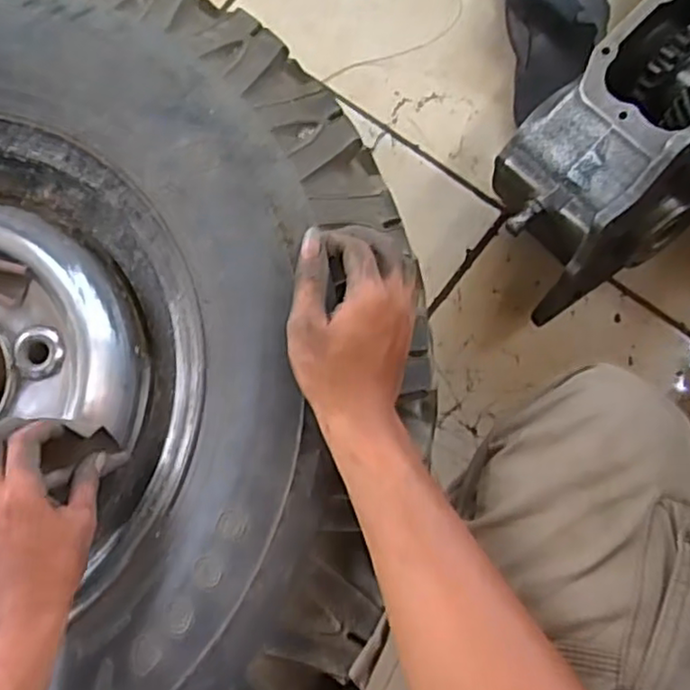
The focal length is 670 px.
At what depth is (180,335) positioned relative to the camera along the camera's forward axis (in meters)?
0.521

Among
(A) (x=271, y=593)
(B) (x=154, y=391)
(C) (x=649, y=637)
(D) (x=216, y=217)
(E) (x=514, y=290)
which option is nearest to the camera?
(C) (x=649, y=637)

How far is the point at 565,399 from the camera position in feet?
1.551

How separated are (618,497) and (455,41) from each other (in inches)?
20.44

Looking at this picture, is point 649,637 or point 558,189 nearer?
point 649,637

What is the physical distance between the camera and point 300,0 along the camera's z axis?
73.3cm

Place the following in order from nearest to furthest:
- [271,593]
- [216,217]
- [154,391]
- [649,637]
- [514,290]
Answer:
[649,637] → [271,593] → [216,217] → [154,391] → [514,290]

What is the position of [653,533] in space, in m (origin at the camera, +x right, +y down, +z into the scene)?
(0.179, 0.109, 0.413)

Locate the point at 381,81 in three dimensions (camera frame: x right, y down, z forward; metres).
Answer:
(0.039, -0.286, 0.723)

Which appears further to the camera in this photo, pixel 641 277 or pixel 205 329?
pixel 641 277

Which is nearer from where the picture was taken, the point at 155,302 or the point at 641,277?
the point at 155,302

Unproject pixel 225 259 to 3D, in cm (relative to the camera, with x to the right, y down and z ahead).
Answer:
(-9.0, -6.4, 49.4)

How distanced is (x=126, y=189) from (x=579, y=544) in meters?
0.413

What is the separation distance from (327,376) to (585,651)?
212 mm

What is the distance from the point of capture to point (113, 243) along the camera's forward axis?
569 mm

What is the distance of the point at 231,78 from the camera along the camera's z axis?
507 millimetres

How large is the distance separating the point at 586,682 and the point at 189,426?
11.87 inches

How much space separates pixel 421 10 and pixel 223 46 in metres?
0.301

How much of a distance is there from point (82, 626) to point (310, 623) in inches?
6.41

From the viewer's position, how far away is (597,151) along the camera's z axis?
562 mm

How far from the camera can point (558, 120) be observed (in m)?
0.577

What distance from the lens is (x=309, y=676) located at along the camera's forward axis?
0.472 m

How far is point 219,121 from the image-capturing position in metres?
0.502
